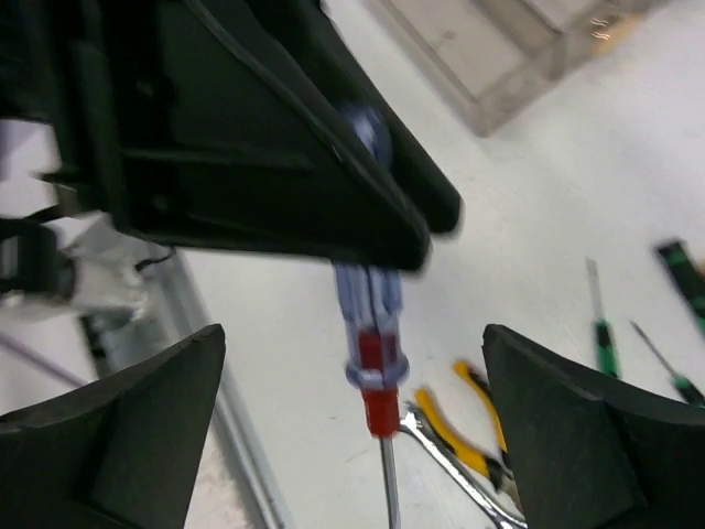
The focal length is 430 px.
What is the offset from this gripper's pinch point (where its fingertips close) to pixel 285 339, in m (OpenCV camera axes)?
(-0.068, 0.047, 0.275)

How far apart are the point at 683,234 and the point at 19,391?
2.373ft

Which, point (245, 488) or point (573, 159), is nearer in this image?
point (573, 159)

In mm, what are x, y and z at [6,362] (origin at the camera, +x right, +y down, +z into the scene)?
(-452, 121, 551)

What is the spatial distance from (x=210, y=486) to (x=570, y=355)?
0.351 m

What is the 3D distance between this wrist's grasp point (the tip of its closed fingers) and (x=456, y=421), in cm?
24.7

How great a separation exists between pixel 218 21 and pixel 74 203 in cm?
6.2

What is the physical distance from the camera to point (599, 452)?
0.078 m

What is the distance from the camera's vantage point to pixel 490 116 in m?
0.364

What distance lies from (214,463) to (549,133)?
1.435 feet

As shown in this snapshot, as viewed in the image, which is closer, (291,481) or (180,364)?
(180,364)

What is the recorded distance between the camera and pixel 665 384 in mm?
312

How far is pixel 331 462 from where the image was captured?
15.25 inches

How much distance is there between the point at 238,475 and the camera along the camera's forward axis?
1.357 ft

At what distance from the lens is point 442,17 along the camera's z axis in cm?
42.2

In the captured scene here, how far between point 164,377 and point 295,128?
0.067 m

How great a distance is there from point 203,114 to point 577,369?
10.9 centimetres

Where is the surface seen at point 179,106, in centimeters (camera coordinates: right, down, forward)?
(-4.5, -4.1, 10.9)

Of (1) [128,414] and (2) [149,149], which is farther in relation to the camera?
(2) [149,149]

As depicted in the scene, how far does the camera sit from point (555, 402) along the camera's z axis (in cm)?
9.5

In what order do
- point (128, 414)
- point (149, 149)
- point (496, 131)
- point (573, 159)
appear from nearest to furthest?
1. point (128, 414)
2. point (149, 149)
3. point (573, 159)
4. point (496, 131)

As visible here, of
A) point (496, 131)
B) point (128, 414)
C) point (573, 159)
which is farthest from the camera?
point (496, 131)

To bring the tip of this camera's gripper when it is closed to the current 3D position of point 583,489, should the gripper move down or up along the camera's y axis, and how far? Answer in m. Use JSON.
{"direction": "down", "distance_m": 0.020}

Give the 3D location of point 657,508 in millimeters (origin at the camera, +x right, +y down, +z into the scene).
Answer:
(46, 37, 66)

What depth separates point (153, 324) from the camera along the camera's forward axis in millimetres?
476

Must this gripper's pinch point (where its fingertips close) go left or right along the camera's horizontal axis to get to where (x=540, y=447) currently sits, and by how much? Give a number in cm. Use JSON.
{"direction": "right", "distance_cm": 4.6}

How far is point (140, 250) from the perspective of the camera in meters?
0.493
